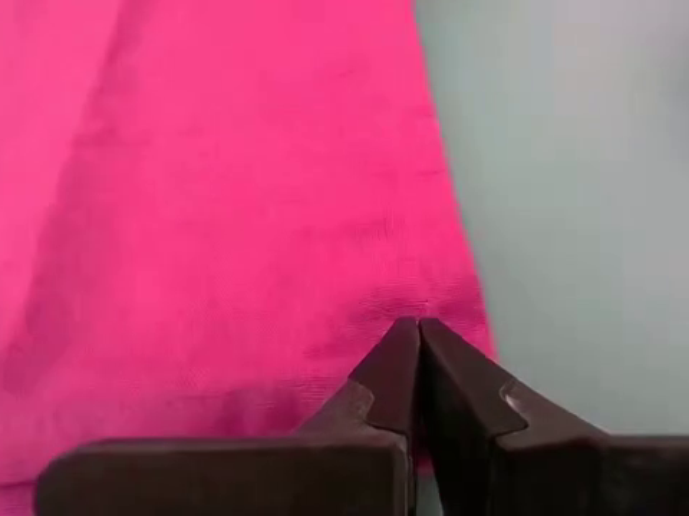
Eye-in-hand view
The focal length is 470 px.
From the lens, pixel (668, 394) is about 105mm away.
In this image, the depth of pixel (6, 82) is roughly 186mm.
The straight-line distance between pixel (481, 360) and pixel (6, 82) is 205mm.
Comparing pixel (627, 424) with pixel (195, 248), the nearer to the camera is pixel (627, 424).
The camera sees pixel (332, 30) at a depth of 186mm.
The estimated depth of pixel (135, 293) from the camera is 139mm.
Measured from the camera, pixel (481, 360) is 81mm away.
